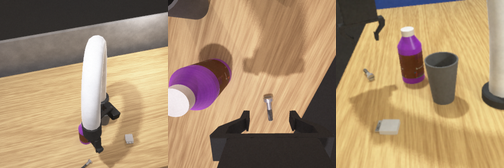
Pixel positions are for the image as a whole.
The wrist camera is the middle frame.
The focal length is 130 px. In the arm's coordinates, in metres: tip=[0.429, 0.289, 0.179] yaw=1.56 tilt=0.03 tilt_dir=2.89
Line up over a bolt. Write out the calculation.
Bolt: at (268, 101)
Spot straight below the gripper: (266, 86)
Error right in the image ~ 0.004 m
Error up in the image ~ -0.025 m
Image right, in the arm's axes = (cos(yaw), sin(yaw)) = (cos(1.56), sin(1.56)) = (0.011, 1.000)
Image up, in the arm's axes = (-sin(yaw), cos(yaw)) = (-1.000, 0.011)
Move = error right * image right + error up * image up = 0.004 * (0.011, 1.000) + (-0.025) * (-1.000, 0.011) = (0.025, 0.004) m
Target = tip + move = (0.429, 0.289) + (0.025, 0.004) = (0.454, 0.293) m
Distance to move = sqrt(0.025**2 + 0.004**2) = 0.025 m
Lined up before moving (within 0.02 m)? 0.025 >= 0.02, so no
